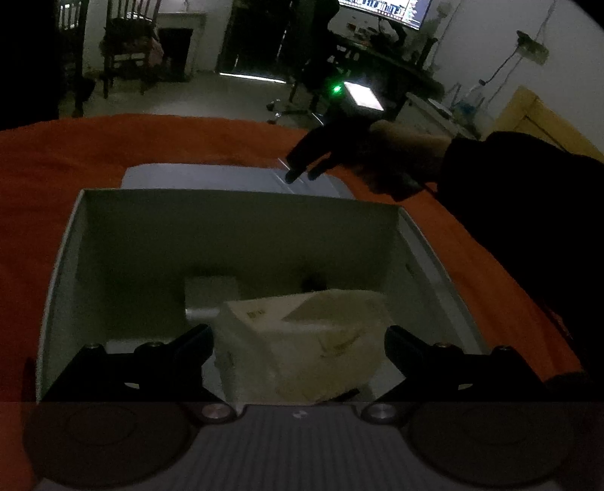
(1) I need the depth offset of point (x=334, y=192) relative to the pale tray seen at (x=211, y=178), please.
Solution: Roughly 3.1 in farther from the camera.
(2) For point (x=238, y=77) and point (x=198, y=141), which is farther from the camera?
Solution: The more distant is point (x=238, y=77).
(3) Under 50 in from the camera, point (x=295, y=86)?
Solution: nope
